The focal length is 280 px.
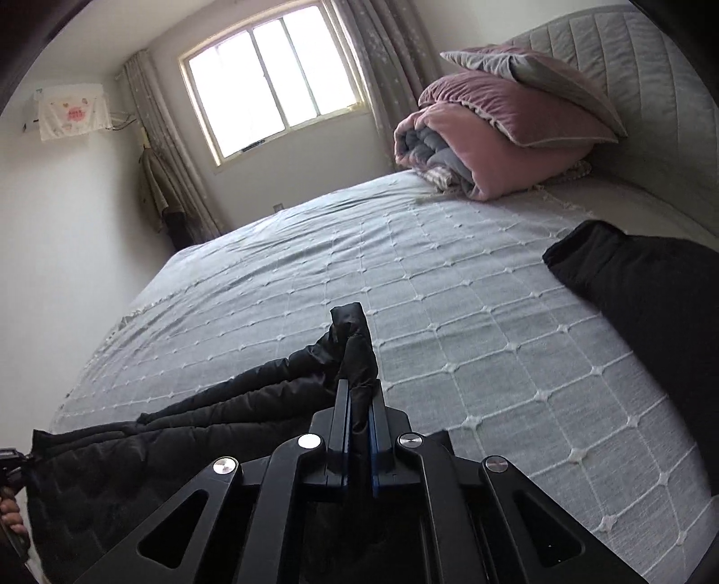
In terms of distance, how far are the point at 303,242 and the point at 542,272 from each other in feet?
1.962

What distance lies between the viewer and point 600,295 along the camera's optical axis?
0.792ft

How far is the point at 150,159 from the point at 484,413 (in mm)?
2631

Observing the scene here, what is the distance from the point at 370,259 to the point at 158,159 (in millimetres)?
2291

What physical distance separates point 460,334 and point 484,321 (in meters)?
0.038

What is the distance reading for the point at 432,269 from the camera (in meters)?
0.452

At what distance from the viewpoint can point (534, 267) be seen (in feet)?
1.210

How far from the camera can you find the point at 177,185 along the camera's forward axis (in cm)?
175.9

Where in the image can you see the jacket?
(224, 404)

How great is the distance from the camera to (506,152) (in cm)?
51.1

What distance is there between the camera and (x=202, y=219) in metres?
2.021

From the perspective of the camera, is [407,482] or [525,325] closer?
[407,482]

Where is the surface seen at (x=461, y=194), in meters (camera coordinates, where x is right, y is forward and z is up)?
(0.292, 0.717, 0.344)

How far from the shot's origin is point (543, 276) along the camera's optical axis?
13.61 inches

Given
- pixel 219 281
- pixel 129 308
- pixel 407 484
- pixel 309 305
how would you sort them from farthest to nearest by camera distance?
pixel 129 308
pixel 219 281
pixel 309 305
pixel 407 484

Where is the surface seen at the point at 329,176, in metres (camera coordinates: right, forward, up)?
(-0.255, 2.054, 1.106)

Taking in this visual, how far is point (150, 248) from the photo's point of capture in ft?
5.940

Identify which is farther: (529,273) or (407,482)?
(529,273)
